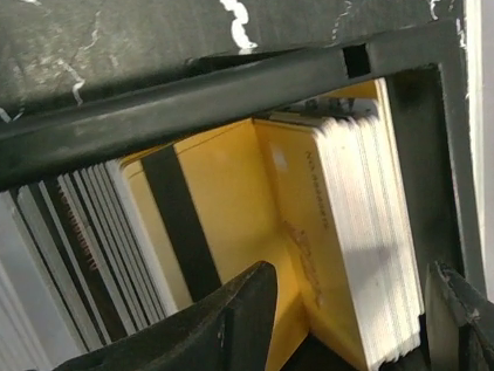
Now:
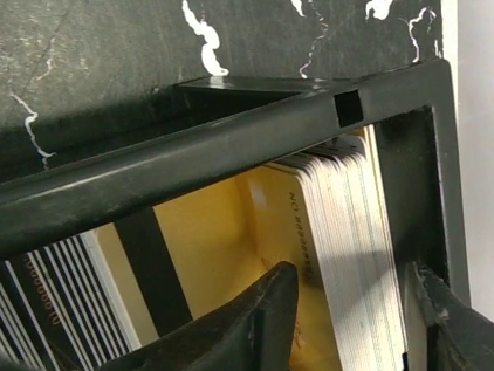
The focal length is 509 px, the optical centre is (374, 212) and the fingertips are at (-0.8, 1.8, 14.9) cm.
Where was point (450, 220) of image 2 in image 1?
[461, 192]
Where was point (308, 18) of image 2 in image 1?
out of view
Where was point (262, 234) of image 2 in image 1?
[284, 197]
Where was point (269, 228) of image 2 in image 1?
[290, 190]
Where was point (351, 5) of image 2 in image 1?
out of view
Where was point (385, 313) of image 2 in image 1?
[401, 273]
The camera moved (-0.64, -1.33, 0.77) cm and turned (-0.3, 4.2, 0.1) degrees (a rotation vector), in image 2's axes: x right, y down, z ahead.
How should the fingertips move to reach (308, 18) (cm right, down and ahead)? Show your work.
Match in image 1: out of view, so can't triangulate
Depth by eye ≈ 18.6 cm
Right of the camera = (x - centre x) × depth / focal length = (308 - 374) × 18.6 / 509 = -2.4 cm
Down from the camera = (y - centre y) × depth / focal length = (18 - 212) × 18.6 / 509 = -7.1 cm
From the fingertips = (right, down, depth) - fingertips = (-2.4, -7.1, 18.6) - (-0.8, 1.8, 14.9) = (-1.6, -8.9, 3.7) cm
Is that point where the fingertips would close? no
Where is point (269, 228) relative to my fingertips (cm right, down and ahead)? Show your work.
Match in image 1: (290, 190)
Lens distortion: small
Corrected for the turn = (290, 190) rotated by (0.3, -4.2, -0.1) degrees = (251, 187)
Shift in y = 187 - 228 = -41 px
Pixels from centre = 187 - 212 = -25 px
Depth = (focal length × move down - pixels from centre × move ahead) / shift = (509 × (-1.33) - (-25) × 0.77) / (-41) = (-676.97 - (-19.25)) / (-41) = -657.72 / (-41) = 16.0 cm
Right of the camera = (x - centre x) × depth / focal length = (269 - 374) × 16.0 / 509 = -3.3 cm
Down from the camera = (y - centre y) × depth / focal length = (228 - 212) × 16.0 / 509 = 0.5 cm
From the fingertips = (right, down, depth) - fingertips = (-3.3, 0.5, 16.0) - (-0.8, 1.8, 14.9) = (-2.5, -1.3, 1.1) cm
Is that point where the fingertips would close? no
